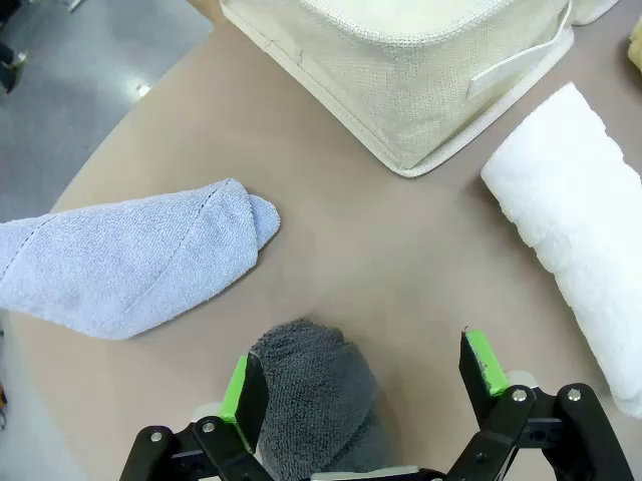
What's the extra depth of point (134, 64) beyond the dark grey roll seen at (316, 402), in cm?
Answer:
approximately 135 centimeters
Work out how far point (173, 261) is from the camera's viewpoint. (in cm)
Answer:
approximately 22 centimeters
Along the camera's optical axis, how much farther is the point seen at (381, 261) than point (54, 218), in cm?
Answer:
approximately 6 centimeters
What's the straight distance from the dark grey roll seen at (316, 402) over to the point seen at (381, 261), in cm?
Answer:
approximately 11 centimeters
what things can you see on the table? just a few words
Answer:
rolled cloths and a cream fabric basket
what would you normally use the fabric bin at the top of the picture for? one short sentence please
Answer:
it's used for storing and organising household things.
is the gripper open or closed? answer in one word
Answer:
open
